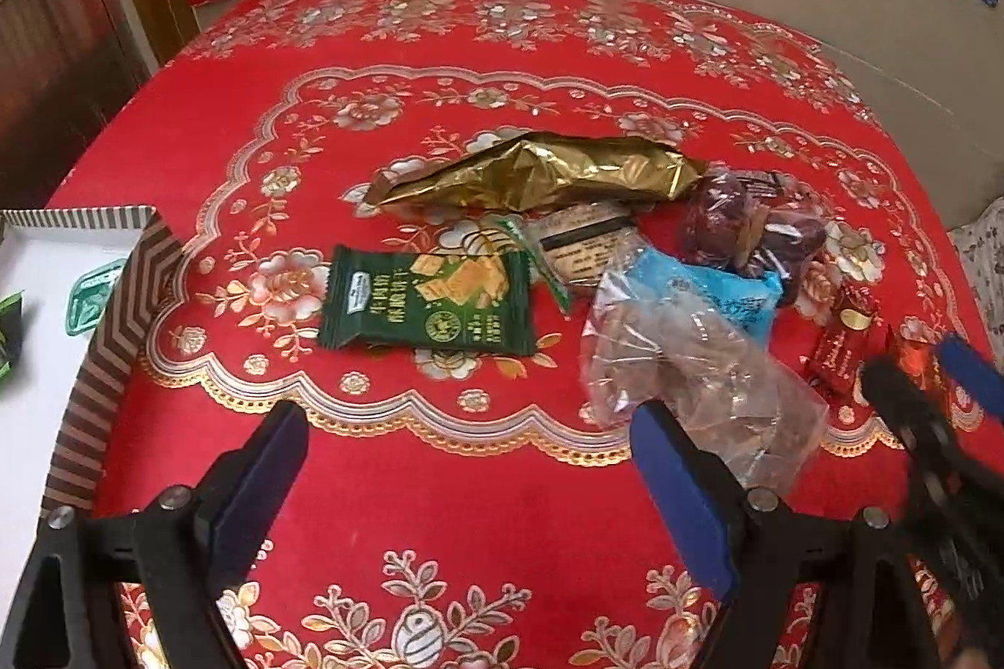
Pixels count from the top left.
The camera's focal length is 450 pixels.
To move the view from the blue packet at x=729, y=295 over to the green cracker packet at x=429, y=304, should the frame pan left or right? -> left
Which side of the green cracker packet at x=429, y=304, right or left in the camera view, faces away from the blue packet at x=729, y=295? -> left
